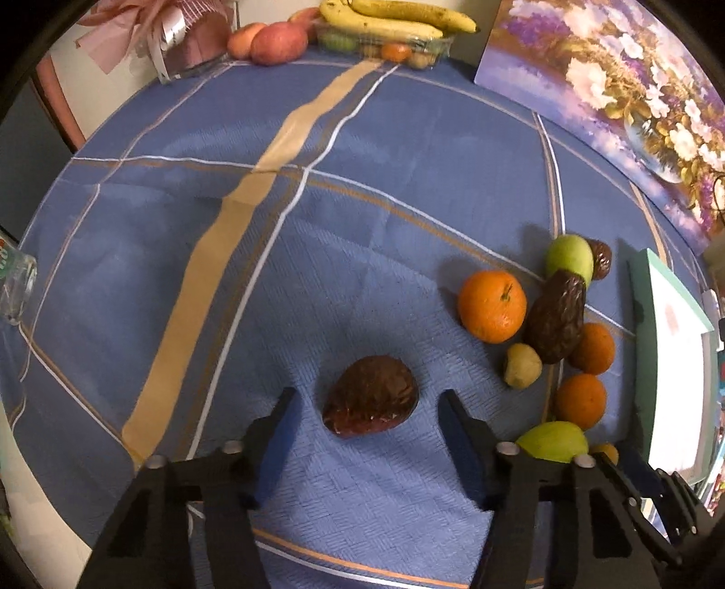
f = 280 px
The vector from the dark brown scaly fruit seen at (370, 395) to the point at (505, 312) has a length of 78 mm.
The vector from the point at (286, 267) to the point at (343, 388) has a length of 75 mm.
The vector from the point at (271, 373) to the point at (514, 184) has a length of 228 mm.
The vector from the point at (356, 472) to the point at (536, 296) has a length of 154 mm.
